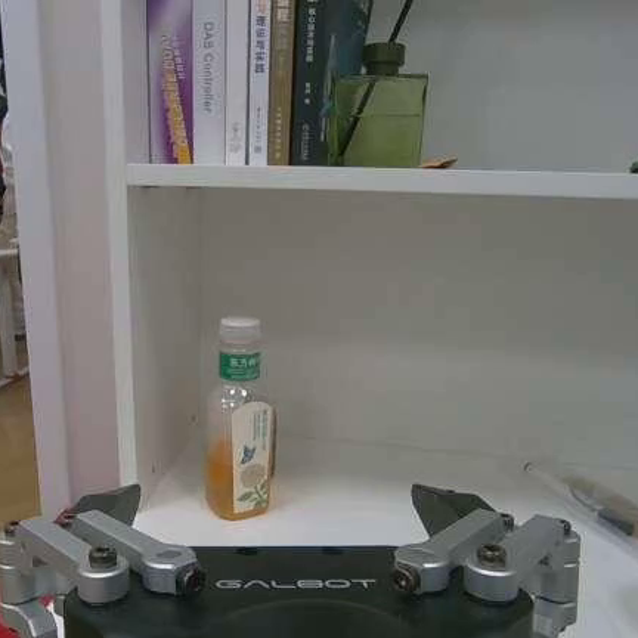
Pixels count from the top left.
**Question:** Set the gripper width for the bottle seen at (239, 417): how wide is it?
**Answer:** 6.6 centimetres.

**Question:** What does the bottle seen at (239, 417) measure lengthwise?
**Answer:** 20.5 centimetres.

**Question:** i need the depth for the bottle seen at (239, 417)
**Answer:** 56.0 centimetres.

